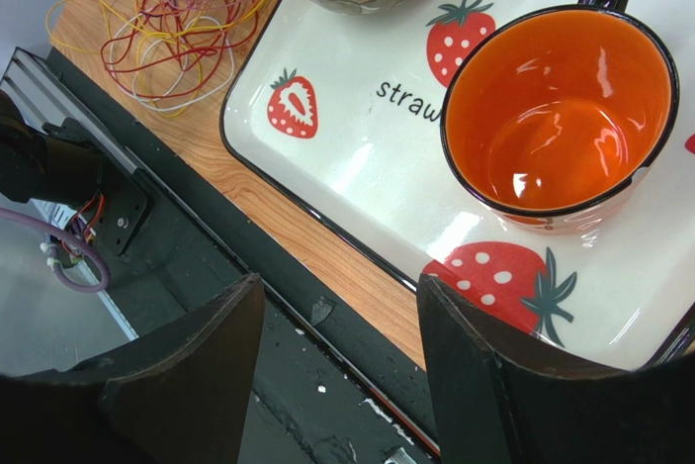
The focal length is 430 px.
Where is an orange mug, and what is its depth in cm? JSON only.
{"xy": [558, 119], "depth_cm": 24.4}
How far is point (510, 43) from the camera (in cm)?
19.0
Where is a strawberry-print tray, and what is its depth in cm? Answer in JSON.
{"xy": [610, 289], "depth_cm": 22.7}
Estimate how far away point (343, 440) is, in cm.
28.9
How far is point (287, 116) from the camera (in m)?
0.348
